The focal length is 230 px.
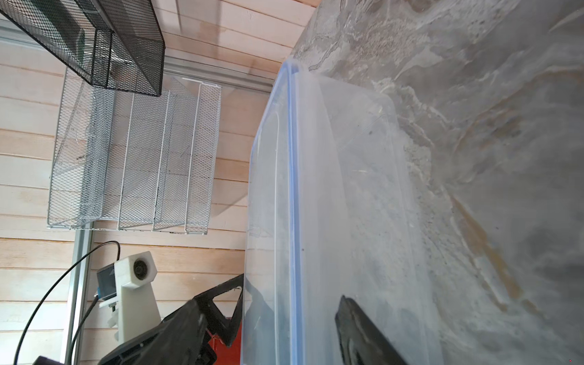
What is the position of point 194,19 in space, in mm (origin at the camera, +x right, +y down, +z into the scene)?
(-201, -311, 451)

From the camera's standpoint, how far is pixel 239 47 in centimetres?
52.3

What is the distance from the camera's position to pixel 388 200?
18.0cm

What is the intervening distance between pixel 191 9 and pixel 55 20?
0.221 m

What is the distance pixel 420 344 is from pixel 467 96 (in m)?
0.135

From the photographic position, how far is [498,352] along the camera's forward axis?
0.109m

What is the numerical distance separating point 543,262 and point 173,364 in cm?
13.8

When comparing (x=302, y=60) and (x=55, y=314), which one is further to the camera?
(x=55, y=314)

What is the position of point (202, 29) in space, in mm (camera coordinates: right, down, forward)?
(-194, -307, 477)

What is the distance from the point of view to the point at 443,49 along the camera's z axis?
14.8 centimetres

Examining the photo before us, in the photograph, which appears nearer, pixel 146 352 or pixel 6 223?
pixel 146 352

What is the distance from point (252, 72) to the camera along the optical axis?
2.020ft

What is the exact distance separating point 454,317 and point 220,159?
0.589 meters

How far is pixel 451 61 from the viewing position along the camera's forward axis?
142 millimetres

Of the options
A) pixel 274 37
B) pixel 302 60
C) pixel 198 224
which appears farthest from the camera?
pixel 198 224

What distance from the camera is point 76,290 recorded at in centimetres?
50.0

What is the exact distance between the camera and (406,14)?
0.179 m

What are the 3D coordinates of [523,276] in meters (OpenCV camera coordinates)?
(0.095, 0.036, 0.104)

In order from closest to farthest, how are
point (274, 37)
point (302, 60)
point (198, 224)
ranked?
point (302, 60) < point (274, 37) < point (198, 224)

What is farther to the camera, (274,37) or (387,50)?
(274,37)

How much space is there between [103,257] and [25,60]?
474mm

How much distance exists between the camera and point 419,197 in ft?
0.508

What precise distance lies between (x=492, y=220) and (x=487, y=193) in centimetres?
1.2
